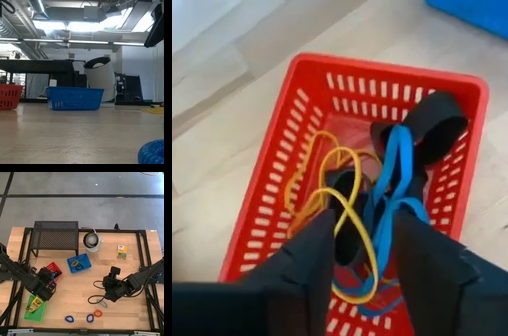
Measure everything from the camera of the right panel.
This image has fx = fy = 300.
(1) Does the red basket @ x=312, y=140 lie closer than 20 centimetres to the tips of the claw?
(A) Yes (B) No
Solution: (A)
